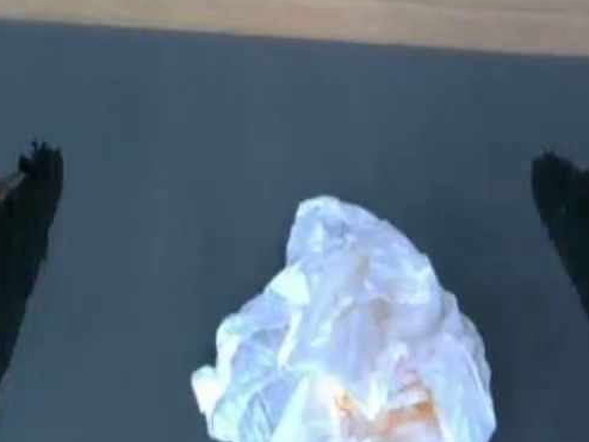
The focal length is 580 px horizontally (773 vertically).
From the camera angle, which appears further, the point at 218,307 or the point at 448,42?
the point at 448,42

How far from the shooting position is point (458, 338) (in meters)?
0.183

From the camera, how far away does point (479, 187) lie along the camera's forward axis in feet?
0.767

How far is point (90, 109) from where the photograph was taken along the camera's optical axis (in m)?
0.209

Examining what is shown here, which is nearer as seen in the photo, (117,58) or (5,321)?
(5,321)

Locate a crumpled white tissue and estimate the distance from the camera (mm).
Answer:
(349, 391), 168 mm

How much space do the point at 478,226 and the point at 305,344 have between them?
0.326 ft

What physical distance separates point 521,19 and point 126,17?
0.583ft

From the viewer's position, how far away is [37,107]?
0.674ft

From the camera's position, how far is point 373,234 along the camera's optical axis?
18.7 cm

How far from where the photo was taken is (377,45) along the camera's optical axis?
0.804 feet

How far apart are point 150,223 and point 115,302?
0.024 metres

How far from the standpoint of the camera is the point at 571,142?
24.9 cm

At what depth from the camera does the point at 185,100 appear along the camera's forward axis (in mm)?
217

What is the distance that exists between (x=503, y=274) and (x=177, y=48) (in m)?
0.142

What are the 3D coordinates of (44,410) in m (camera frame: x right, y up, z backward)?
(-0.077, -0.044, -0.175)

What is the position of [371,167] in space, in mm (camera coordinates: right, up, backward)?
(29, 16, -226)

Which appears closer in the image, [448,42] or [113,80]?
[113,80]
